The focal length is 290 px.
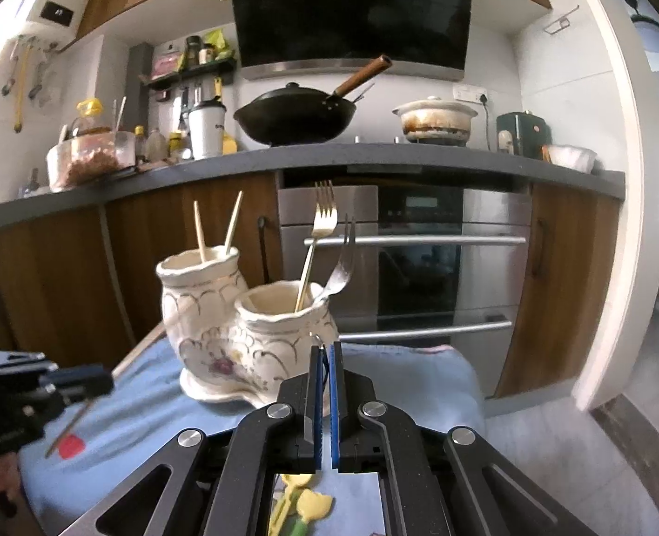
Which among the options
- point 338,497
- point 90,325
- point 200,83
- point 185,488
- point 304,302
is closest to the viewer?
point 185,488

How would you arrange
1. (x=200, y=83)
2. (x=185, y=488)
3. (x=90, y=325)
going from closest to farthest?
(x=185, y=488) → (x=90, y=325) → (x=200, y=83)

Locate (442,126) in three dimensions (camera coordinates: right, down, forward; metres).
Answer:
(0.323, -0.410, 0.709)

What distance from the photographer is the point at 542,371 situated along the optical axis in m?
0.700

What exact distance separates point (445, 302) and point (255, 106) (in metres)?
0.698

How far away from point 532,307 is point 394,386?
597 mm

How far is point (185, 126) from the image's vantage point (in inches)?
38.56

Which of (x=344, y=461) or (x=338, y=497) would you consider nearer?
(x=344, y=461)

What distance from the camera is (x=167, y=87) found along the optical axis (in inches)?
36.65

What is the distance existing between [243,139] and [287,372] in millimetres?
1072

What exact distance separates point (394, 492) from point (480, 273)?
657 mm

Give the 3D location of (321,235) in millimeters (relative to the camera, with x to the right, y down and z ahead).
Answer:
(-7, -32, 281)

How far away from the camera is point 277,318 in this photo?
20.7 centimetres

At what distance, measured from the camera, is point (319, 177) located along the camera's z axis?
24.41 inches

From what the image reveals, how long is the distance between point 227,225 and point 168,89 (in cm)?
93.7

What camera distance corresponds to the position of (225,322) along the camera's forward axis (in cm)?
23.2

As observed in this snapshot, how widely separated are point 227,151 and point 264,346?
1021 mm

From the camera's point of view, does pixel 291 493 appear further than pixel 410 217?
No

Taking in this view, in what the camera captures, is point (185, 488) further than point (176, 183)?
No

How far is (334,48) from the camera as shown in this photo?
33.94 inches

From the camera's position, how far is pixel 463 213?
1.879ft

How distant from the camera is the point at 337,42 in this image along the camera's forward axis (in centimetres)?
84.1

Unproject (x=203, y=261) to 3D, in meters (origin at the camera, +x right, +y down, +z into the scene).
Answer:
(-0.132, -0.008, 0.280)
